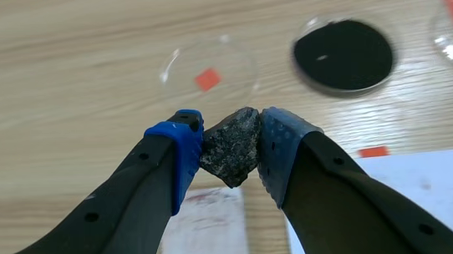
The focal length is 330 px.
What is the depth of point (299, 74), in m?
0.29
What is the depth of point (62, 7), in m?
0.40
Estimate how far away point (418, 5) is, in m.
0.29
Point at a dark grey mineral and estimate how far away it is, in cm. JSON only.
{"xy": [229, 155], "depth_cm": 13.0}
